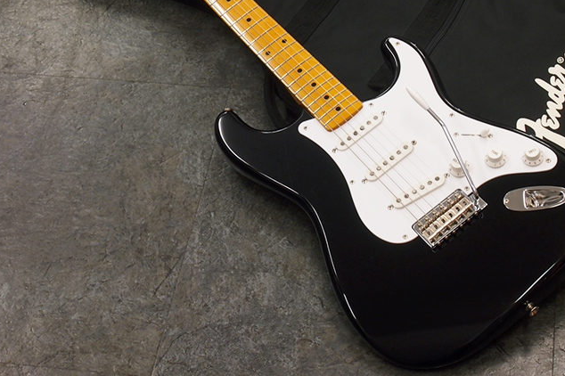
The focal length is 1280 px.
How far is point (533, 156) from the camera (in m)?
1.493
